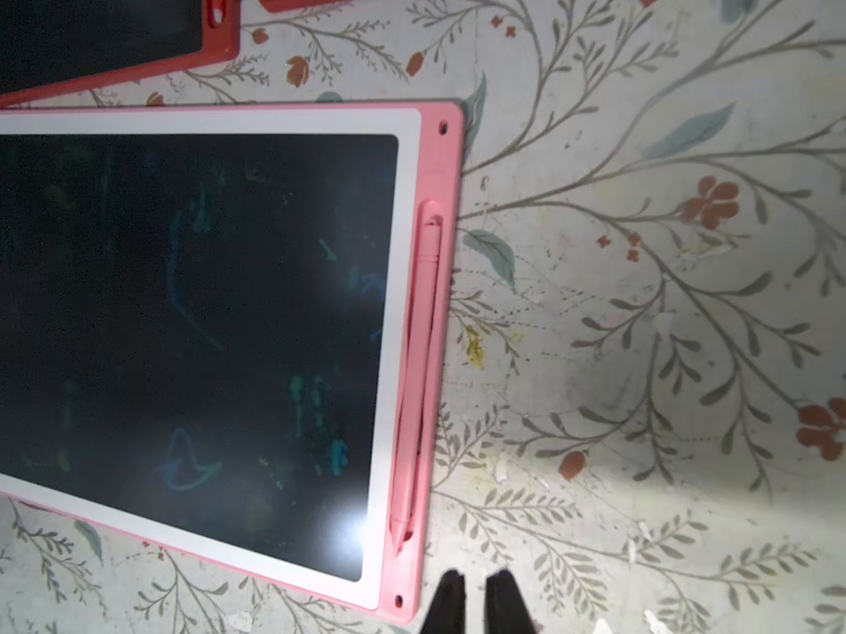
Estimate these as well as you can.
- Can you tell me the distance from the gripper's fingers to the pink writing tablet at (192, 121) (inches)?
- approx. 8.3 in
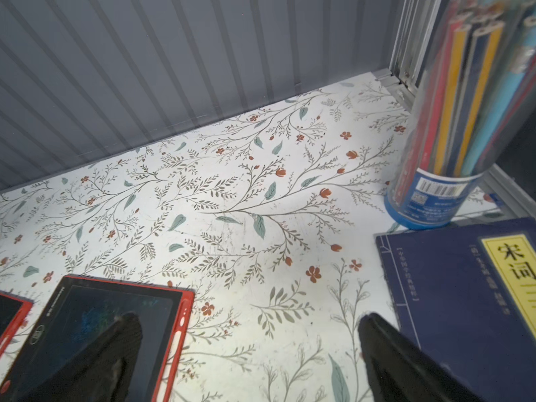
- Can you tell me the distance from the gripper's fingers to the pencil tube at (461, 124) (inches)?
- approx. 7.3 in
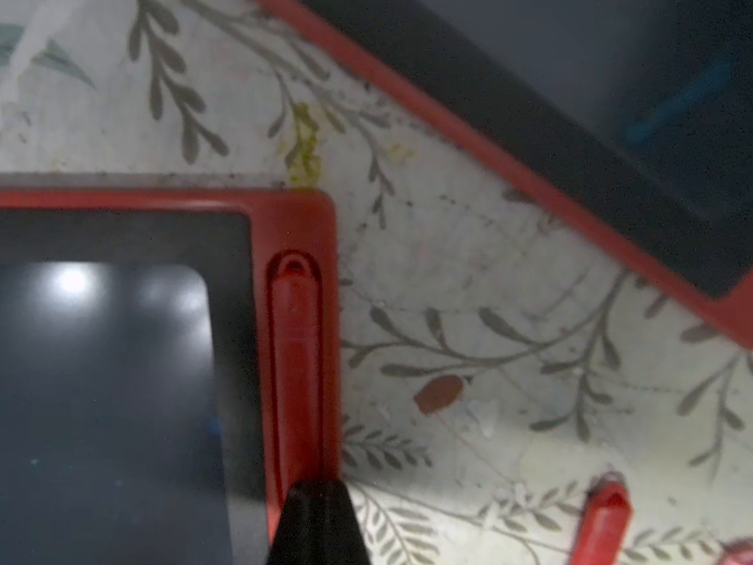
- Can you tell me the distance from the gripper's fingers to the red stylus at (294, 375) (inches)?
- approx. 1.2 in
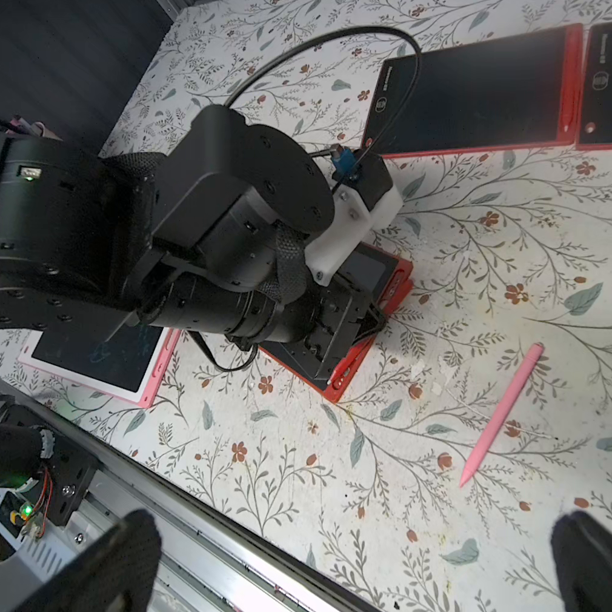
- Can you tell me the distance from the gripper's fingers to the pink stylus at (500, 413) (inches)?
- approx. 9.7 in
